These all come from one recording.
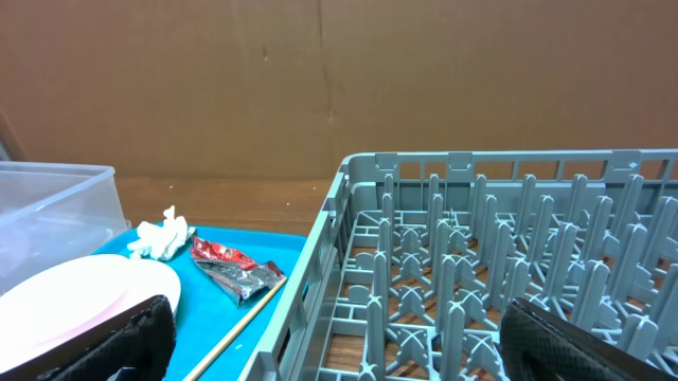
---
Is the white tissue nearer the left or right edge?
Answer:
left
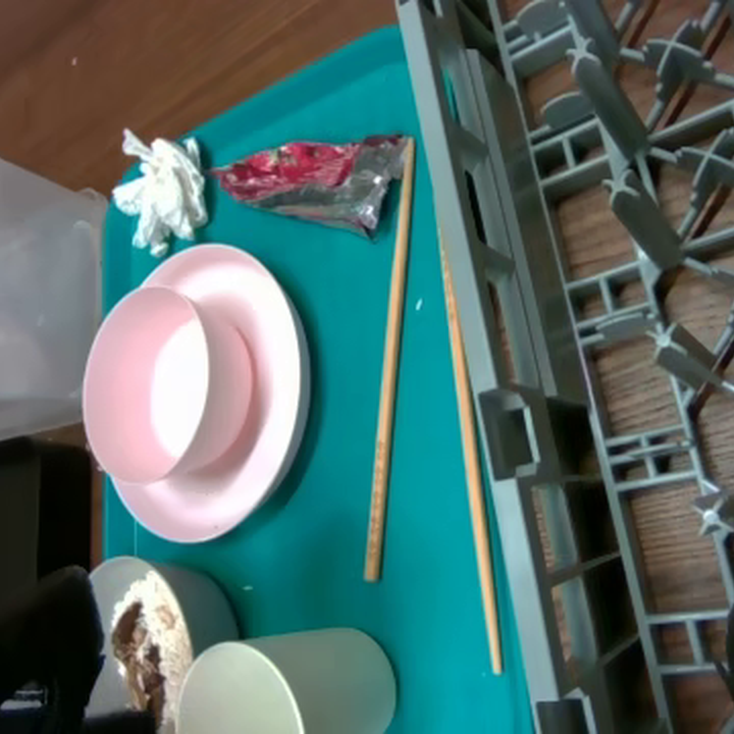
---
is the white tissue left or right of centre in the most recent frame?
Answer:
left
